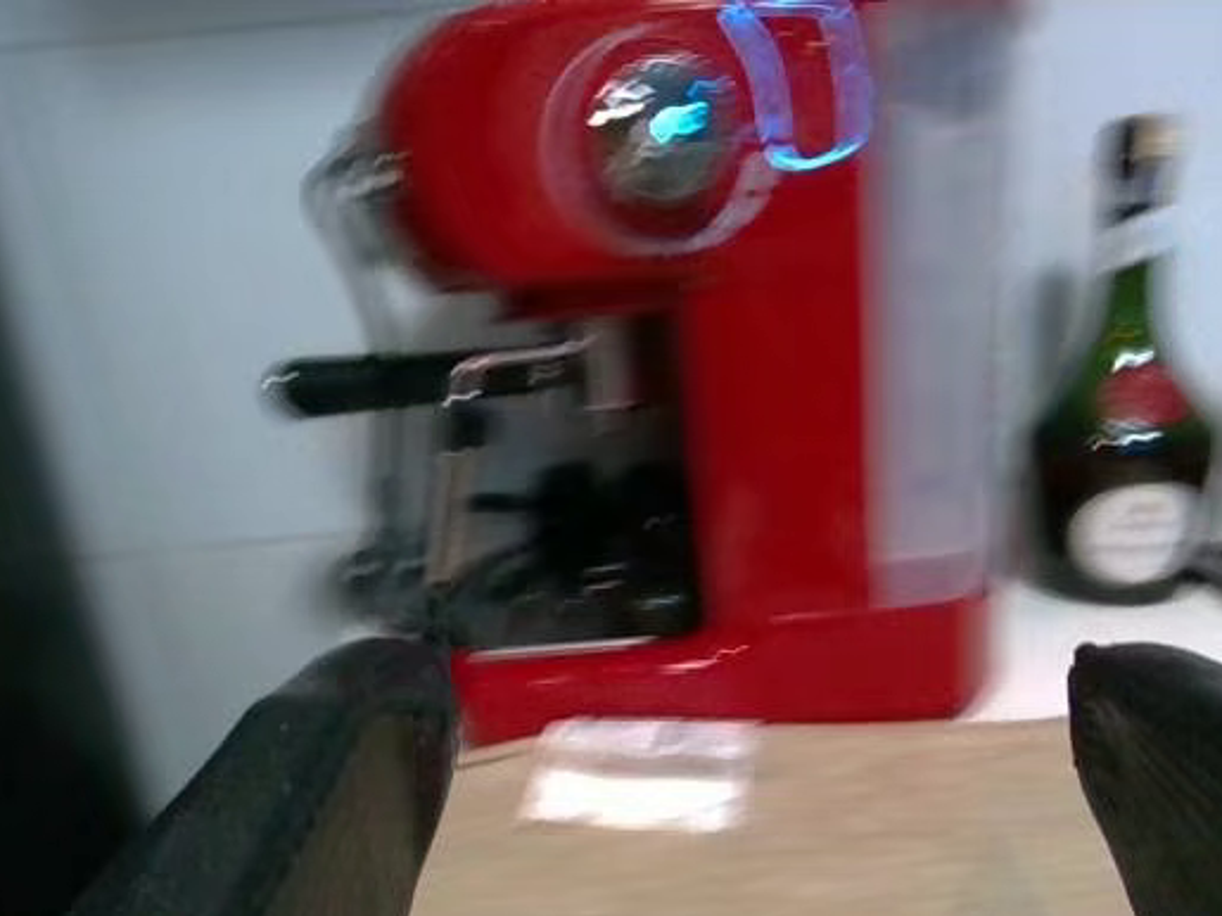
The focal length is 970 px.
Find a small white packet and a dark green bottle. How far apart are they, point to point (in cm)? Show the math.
Small white packet: pixel (608, 772), depth: about 36.1 cm
Dark green bottle: pixel (1123, 440), depth: about 47.8 cm
Gap in the image plane: about 28.3 cm
Depth gap = 47.8 - 36.1 = 11.7 cm
Straight-line distance = sqrt(gap in the image plane^2 + depth gap^2) = sqrt(28.3^2 + 11.7^2) = 30.6 cm
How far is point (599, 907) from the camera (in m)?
0.296
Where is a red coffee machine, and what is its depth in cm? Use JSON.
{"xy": [734, 191], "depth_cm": 33.0}
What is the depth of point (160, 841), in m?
0.063
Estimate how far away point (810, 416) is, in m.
0.361
